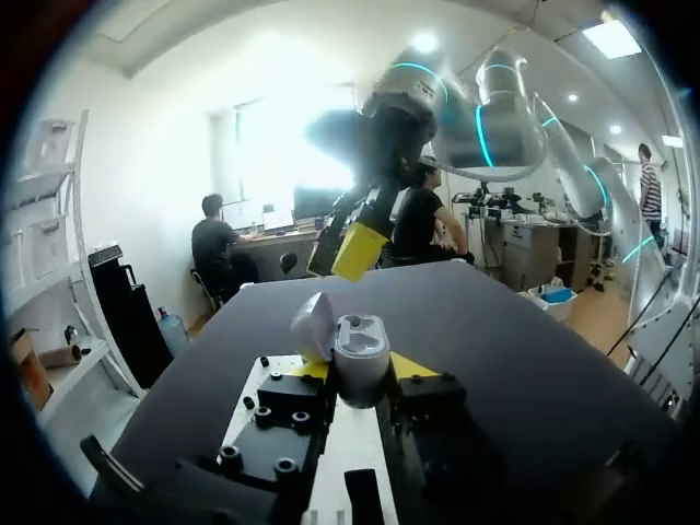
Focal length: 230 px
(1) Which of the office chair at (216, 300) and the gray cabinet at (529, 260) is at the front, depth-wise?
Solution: The gray cabinet, I think.
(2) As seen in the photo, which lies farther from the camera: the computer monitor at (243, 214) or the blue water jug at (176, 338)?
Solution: The computer monitor, by depth.
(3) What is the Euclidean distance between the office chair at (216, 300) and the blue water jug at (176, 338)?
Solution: About 27.8 inches apart.
